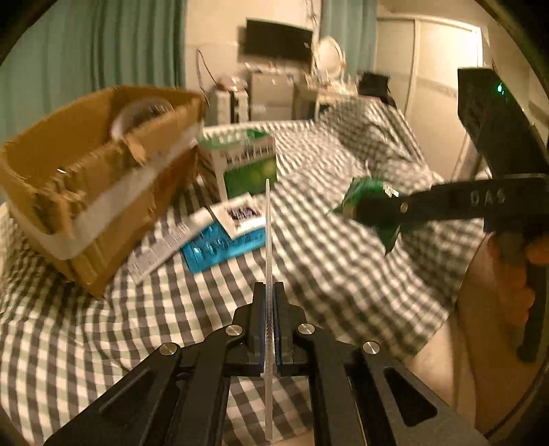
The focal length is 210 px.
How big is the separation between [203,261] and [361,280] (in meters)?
0.17

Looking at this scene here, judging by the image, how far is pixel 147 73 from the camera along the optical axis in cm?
128.8

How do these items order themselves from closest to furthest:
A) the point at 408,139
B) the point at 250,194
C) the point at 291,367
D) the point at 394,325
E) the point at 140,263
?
the point at 291,367 → the point at 394,325 → the point at 140,263 → the point at 250,194 → the point at 408,139

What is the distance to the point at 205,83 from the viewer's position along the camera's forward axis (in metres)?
1.56

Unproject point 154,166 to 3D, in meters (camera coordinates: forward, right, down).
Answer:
(0.187, -0.114, -0.069)

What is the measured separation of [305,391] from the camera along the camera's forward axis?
12.3 cm

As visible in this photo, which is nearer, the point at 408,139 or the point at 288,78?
the point at 408,139

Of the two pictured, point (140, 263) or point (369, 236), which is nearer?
point (140, 263)

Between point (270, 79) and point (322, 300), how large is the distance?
1856 mm

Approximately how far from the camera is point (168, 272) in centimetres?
19.9

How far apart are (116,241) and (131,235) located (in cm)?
2.6

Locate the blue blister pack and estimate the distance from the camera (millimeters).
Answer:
[223,247], 224 millimeters

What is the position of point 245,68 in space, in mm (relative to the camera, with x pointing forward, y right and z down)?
(1563, -203, -1603)

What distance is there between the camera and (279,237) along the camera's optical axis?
245 millimetres

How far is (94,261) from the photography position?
0.454 ft

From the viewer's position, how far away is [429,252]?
0.21 meters

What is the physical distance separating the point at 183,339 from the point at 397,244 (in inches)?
10.86

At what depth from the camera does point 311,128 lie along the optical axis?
53.4 cm
